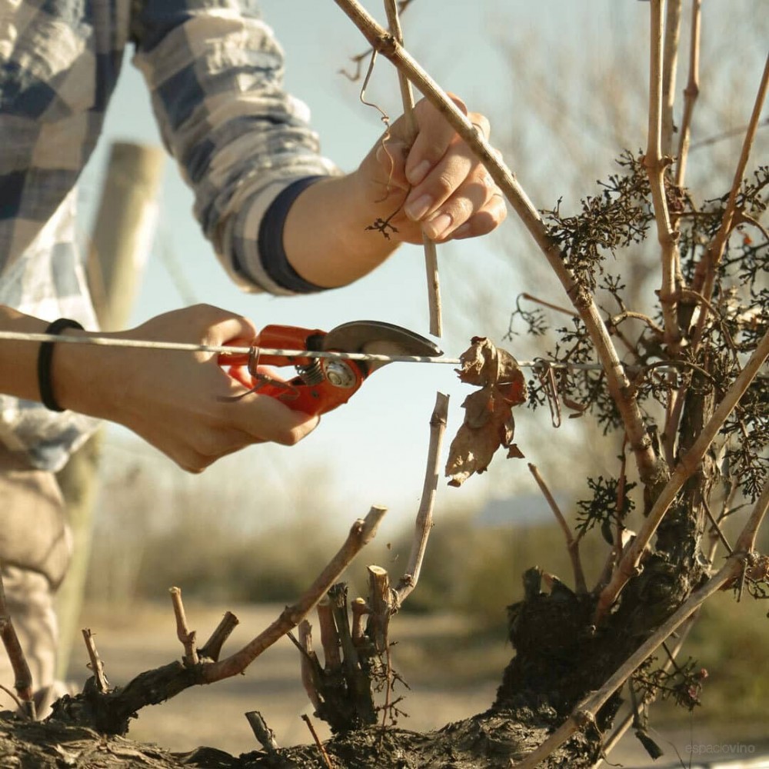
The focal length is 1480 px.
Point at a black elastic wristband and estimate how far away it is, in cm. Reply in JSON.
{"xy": [47, 363], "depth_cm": 97.9}
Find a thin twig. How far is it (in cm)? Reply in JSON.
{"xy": [425, 501], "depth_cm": 91.6}
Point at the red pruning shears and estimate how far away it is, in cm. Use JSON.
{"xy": [325, 371], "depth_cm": 89.4}
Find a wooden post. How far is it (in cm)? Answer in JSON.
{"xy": [114, 311], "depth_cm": 247.7}
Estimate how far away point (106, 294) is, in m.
2.459
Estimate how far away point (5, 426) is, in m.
1.318
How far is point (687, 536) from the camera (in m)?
0.970
